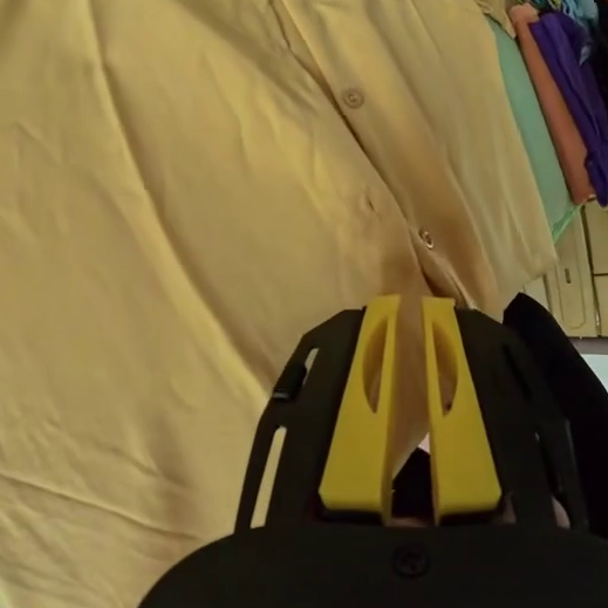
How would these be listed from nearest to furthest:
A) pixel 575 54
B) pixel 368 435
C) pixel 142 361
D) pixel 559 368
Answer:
pixel 368 435 → pixel 142 361 → pixel 559 368 → pixel 575 54

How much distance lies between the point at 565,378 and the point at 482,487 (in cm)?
31.6

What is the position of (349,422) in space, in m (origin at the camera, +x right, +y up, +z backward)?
(0.010, -0.029, -0.077)

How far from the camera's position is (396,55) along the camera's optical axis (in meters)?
0.21

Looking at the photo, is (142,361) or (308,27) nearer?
(142,361)

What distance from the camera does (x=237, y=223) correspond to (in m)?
0.15

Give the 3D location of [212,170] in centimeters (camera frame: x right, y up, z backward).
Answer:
(-4.5, 6.0, -14.8)

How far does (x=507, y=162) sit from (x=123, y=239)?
35.3 centimetres

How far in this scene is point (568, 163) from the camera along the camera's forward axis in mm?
420

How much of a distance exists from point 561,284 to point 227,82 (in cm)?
159.2

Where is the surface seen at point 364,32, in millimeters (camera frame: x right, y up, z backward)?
(28, 198, -193)

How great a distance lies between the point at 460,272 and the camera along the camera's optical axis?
0.752 ft

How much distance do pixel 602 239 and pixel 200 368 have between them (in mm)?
1533

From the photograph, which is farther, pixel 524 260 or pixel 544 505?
pixel 524 260

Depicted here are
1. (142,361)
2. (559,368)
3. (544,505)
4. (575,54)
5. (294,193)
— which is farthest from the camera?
(575,54)

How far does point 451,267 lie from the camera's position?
228mm

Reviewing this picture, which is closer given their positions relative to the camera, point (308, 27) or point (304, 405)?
point (304, 405)

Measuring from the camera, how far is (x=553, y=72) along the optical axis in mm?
370

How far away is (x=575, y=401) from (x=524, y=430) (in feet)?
1.01

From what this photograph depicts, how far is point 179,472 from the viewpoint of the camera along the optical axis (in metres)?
0.13

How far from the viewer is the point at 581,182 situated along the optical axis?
0.42 meters

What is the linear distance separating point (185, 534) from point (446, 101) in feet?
1.15

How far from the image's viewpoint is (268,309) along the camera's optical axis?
15.8cm
